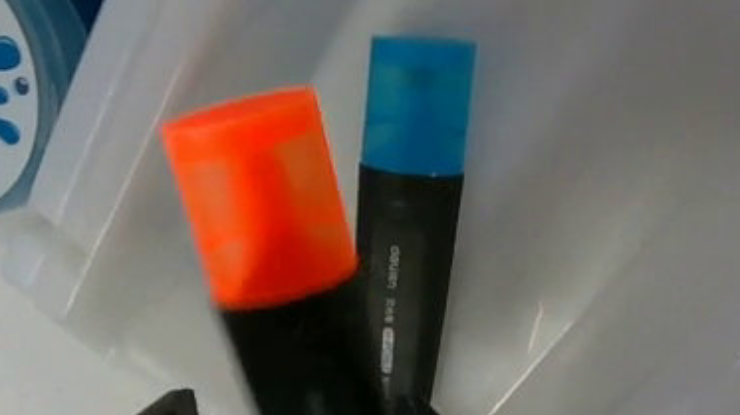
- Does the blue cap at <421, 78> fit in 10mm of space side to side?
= No.
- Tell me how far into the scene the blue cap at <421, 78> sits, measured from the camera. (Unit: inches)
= 7
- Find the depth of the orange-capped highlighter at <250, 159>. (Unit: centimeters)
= 13
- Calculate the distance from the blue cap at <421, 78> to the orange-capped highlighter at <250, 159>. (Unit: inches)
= 3
